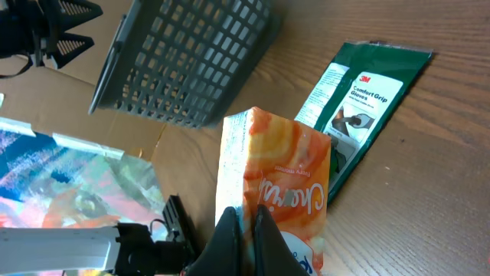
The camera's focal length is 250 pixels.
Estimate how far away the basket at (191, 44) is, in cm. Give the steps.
True size ≈ 29.2 cm
Edge pixels: (111, 47), (253, 67)
Apparent size = √((253 − 111)² + (67 − 47)²) = 143 px
Distance from the camera = focal length × true size / apparent size = 250 × 29.2 / 143 = 51.0 cm
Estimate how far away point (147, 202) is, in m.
1.09
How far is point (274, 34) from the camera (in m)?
0.55
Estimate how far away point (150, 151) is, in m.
1.00
